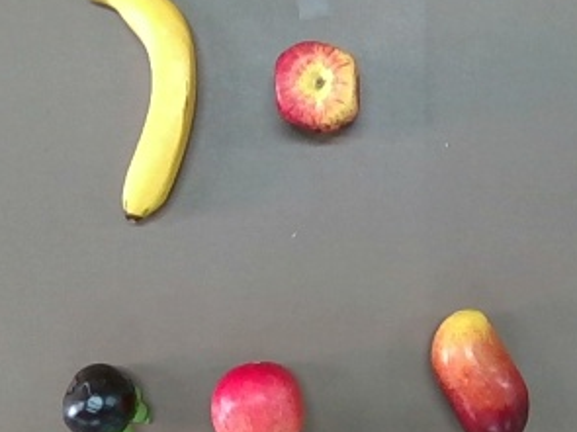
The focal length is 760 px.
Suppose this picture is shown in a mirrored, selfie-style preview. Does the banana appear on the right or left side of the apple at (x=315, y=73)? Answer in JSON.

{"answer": "right"}

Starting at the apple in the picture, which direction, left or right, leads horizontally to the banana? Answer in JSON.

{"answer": "left"}

